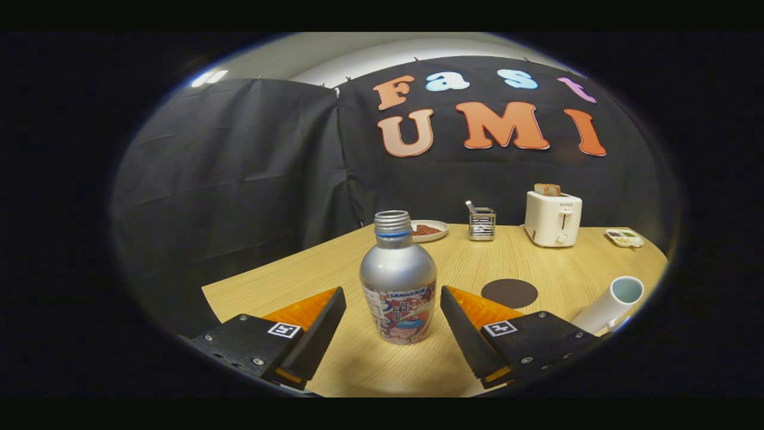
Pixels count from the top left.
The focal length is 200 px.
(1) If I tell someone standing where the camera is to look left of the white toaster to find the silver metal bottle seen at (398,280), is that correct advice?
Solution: Yes.
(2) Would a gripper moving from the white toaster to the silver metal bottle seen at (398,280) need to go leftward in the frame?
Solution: Yes.
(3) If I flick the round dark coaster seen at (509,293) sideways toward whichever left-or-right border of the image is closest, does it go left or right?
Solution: Right.
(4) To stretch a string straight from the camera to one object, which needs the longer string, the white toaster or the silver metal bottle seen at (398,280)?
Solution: The white toaster.
